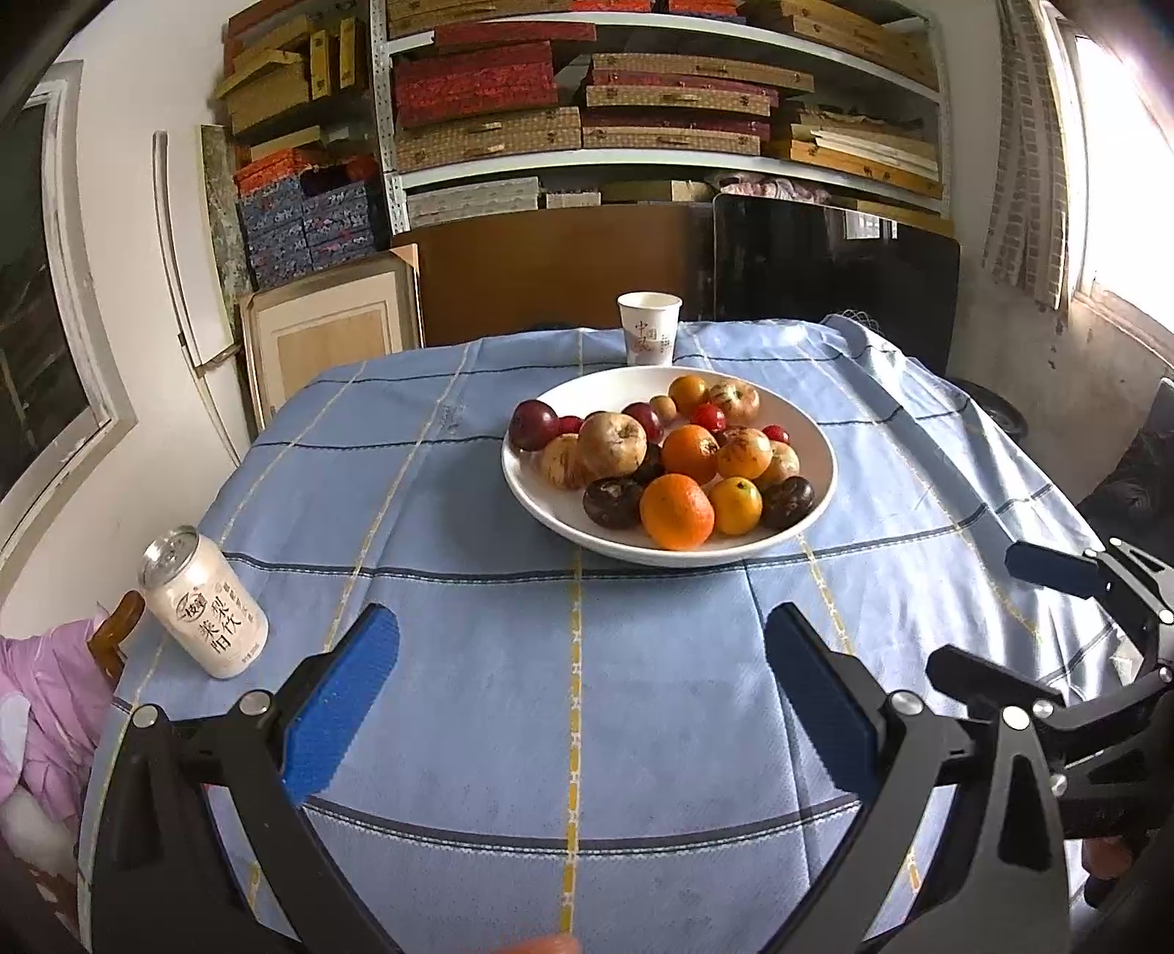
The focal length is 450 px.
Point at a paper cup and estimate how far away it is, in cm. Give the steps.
Pixel: (648, 329)
Edges: (622, 329), (678, 329)
Apparent size = 678 − 622 = 56 px
Physical size ≈ 6.4 cm
Distance from the camera = focal length × physical size / apparent size = 450 × 6.4 / 56 = 51.4 cm
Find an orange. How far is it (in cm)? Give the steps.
Pixel: (676, 512)
Edges: (649, 537), (703, 492)
Apparent size = √((703 − 649)² + (537 − 492)²) = 70 px
Physical size ≈ 4.1 cm
Distance from the camera = focal length × physical size / apparent size = 450 × 4.1 / 70 = 26.4 cm
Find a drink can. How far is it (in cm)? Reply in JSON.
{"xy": [205, 603], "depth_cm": 18.6}
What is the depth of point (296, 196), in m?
1.044
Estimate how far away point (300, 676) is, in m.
0.074
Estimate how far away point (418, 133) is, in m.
0.932
